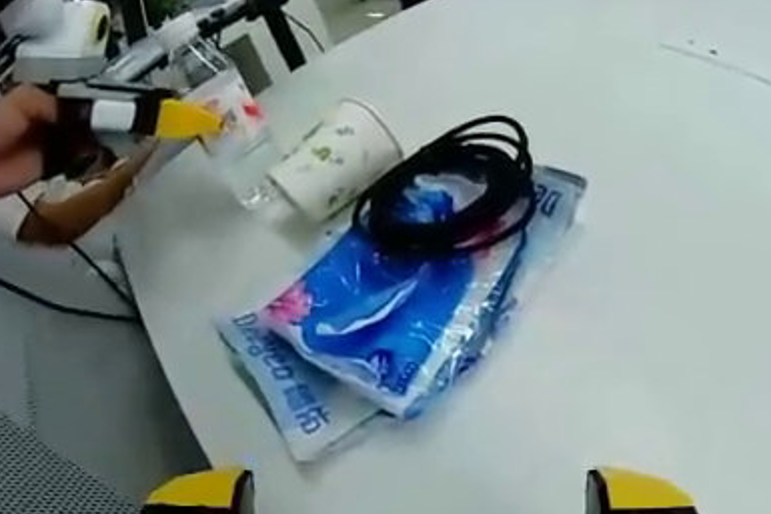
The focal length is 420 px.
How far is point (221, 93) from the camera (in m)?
0.262
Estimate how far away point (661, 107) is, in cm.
28.9
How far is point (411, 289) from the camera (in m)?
0.214
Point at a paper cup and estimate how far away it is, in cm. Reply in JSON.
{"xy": [351, 149], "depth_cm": 27.2}
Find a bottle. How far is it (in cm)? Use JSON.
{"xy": [199, 73], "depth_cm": 25.2}
